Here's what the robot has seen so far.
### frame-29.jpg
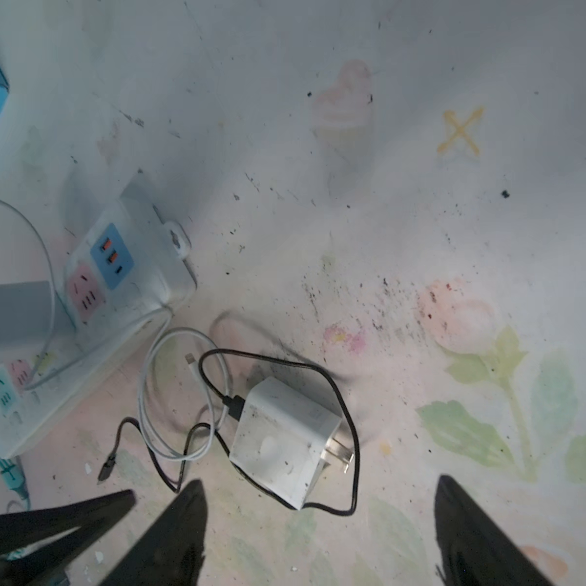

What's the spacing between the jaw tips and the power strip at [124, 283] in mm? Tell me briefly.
Approximately 205 millimeters.
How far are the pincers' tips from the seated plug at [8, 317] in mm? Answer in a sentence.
The fingertips are 258 millimeters from the seated plug at [8, 317].
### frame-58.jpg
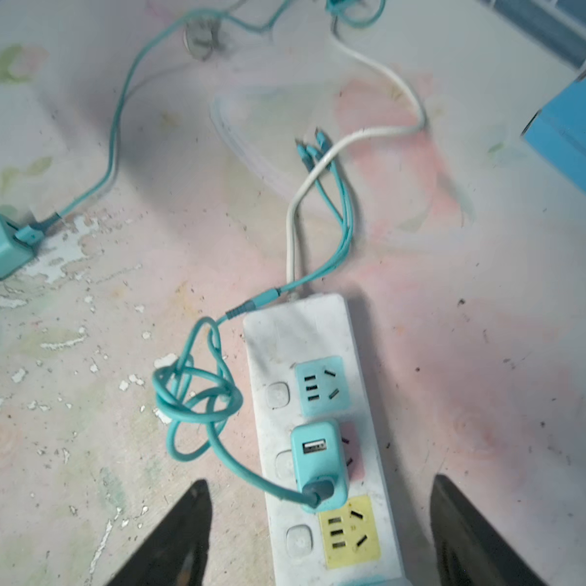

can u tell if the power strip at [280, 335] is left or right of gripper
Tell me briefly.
Left, as far as I can tell.
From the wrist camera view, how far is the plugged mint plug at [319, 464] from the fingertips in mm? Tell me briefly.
About 85 millimeters.
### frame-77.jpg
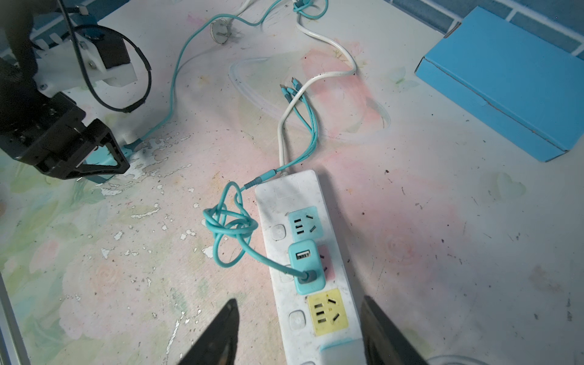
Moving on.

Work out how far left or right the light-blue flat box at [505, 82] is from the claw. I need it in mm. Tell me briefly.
Looks like 273 millimeters right.
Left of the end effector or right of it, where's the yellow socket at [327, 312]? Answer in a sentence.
I'm going with right.
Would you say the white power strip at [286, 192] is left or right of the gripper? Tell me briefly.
From what I can see, left.
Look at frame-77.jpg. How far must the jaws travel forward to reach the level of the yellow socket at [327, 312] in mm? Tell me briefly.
71 millimeters along the approach axis.
